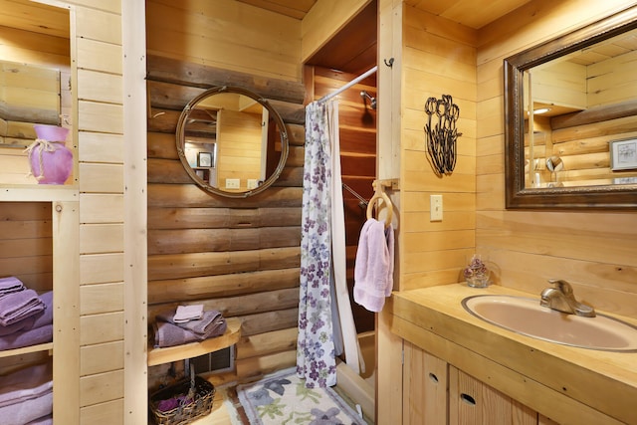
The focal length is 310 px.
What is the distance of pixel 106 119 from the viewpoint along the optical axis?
1435 millimetres

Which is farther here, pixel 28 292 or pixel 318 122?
pixel 318 122

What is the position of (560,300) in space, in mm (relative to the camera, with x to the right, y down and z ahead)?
(928, 335, 1198)

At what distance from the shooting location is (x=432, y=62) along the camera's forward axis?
1.53 metres

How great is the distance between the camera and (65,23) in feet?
4.85

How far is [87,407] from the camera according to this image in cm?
142

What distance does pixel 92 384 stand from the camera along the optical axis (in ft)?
4.67

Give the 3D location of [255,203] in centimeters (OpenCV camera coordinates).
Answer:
(-46, -6, 227)

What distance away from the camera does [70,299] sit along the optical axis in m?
1.38

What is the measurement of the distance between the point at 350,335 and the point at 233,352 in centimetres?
85

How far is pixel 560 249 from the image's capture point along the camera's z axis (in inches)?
52.1

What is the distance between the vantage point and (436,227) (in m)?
1.56

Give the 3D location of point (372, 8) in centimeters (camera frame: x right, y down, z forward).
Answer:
(29, -110, 169)

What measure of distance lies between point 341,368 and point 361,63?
89.5 inches

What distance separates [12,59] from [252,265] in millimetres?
1674

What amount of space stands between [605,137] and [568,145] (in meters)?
0.12

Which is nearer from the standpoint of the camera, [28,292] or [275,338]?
[28,292]

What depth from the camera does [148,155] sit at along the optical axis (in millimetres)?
1951

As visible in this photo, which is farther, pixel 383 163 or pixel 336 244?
pixel 336 244

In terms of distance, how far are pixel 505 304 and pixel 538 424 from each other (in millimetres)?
511

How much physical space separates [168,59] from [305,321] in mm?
1970
